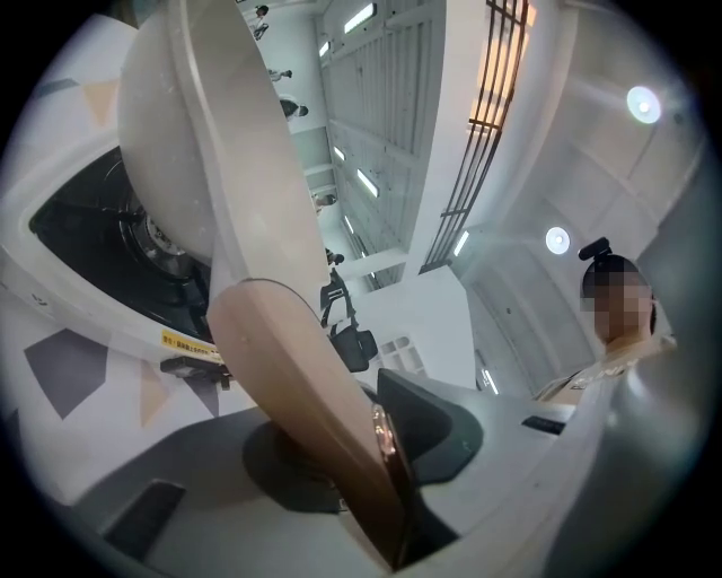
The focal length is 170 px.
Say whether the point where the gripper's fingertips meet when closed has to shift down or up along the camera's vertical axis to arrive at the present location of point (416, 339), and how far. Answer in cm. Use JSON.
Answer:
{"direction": "down", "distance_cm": 90.6}

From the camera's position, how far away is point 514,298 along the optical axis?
13.132 ft

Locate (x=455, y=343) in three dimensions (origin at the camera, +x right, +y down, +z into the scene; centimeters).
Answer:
(183.9, 107.3, 301.4)

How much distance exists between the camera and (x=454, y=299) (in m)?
3.523

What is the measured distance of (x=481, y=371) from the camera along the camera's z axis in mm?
4929

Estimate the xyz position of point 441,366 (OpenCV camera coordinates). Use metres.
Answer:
(1.475, 1.422, 2.810)

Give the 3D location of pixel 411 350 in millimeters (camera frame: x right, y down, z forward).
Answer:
(902, 1115, 2924)

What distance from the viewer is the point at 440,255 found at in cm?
397.9

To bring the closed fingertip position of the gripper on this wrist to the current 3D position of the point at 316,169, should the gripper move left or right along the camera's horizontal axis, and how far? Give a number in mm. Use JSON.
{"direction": "left", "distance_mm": 1627}

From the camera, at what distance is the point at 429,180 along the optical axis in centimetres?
184.6

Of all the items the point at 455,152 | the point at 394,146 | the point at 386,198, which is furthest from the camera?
the point at 386,198

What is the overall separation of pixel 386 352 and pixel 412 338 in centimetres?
59.3

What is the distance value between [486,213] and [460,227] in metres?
0.936

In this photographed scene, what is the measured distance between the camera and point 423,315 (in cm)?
336.5

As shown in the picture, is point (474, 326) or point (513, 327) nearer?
point (513, 327)

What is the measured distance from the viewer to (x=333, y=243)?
5796 millimetres

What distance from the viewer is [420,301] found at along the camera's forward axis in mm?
3537

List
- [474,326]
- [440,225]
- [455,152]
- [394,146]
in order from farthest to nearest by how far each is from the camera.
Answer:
[474,326], [440,225], [394,146], [455,152]

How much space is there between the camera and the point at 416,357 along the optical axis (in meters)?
2.853

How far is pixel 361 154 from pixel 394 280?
3.360 m

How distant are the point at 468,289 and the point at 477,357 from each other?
98.04 inches

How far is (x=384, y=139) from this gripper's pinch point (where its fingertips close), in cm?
381.5

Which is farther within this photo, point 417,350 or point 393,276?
point 393,276

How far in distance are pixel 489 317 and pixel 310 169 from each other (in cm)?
840.1

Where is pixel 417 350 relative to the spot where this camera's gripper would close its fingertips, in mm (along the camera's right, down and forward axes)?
(1026, 1072, 2823)

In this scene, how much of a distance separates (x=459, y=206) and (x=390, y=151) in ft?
5.201

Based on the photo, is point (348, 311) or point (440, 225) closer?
point (348, 311)
